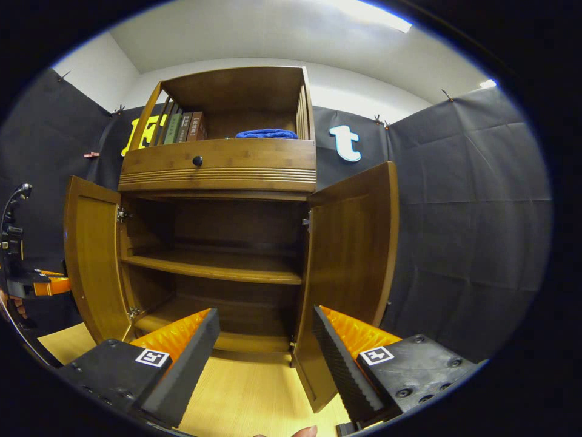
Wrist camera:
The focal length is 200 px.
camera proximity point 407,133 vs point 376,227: point 376,227
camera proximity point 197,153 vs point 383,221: point 383,221
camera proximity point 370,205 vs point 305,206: point 370,205
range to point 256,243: 0.84 m
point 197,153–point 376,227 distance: 0.44 m
